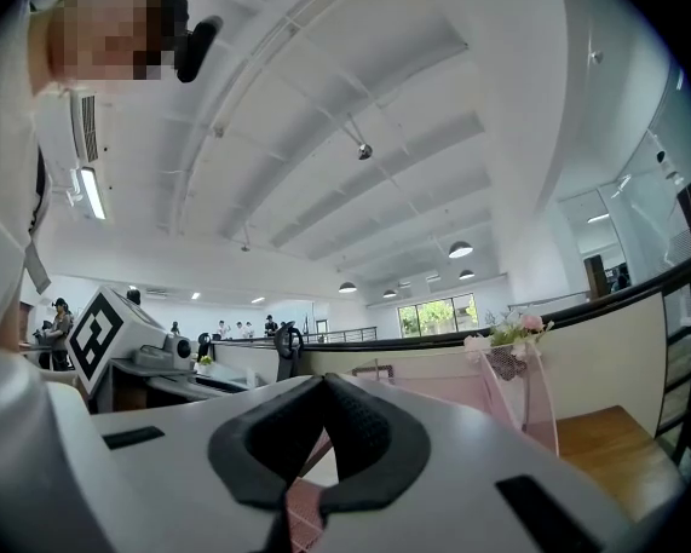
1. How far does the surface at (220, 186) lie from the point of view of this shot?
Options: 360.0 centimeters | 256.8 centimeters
256.8 centimeters
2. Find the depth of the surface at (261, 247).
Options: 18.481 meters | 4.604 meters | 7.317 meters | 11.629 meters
4.604 meters
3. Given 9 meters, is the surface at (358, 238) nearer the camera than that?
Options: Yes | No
Yes
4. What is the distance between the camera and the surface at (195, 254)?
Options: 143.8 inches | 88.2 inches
143.8 inches
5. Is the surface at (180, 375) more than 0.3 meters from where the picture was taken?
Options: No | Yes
No
